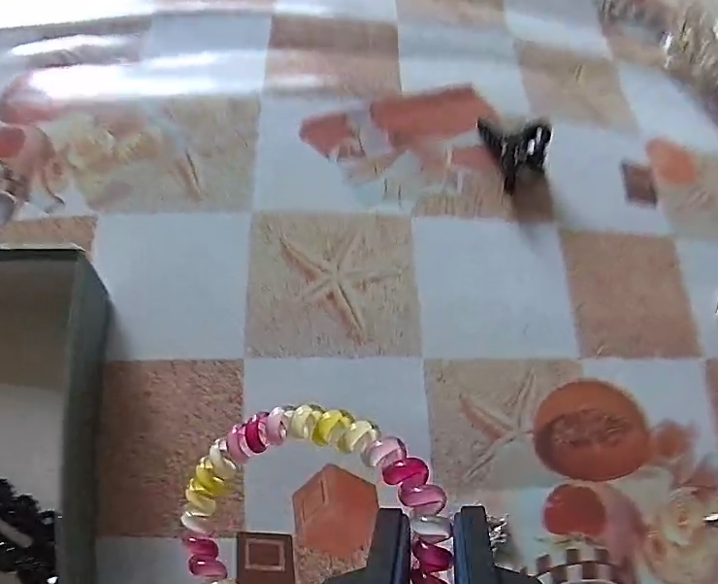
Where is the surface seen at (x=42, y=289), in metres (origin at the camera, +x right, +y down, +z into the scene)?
(-0.118, -0.004, 0.200)

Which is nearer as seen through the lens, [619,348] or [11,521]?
[11,521]

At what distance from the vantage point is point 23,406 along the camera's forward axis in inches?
7.61

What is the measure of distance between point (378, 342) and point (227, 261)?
0.067 m

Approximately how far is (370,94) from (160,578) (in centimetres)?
22.6

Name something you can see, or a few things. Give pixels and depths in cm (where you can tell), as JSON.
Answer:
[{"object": "pink-and-yellow beaded bracelet", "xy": [310, 519]}, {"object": "patterned tablecloth", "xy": [350, 214], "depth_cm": 24.8}, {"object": "open tray", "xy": [87, 388], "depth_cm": 18.6}]

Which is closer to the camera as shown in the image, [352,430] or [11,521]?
[352,430]

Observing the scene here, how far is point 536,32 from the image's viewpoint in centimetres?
31.9

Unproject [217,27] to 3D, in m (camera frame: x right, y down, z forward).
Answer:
(-0.077, -0.140, 0.289)

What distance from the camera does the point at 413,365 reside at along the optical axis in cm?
22.2

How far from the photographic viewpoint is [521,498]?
203mm

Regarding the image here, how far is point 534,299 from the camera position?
0.240 meters

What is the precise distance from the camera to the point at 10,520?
0.166 metres

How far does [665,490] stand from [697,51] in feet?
0.913

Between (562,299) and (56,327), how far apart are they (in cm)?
20.4

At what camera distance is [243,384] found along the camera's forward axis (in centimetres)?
21.1

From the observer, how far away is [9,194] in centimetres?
23.5

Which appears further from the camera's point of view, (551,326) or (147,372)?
(551,326)
